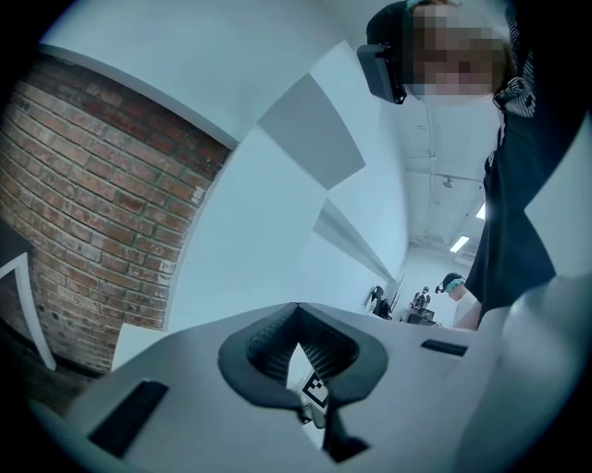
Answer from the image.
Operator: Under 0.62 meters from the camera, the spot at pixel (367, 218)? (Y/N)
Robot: N
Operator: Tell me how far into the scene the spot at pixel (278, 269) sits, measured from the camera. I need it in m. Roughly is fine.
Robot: 0.51 meters
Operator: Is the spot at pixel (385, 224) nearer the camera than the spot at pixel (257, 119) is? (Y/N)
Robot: N
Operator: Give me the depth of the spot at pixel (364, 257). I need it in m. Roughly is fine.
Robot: 1.48 meters
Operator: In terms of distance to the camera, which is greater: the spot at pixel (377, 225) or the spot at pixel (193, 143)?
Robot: The spot at pixel (377, 225)
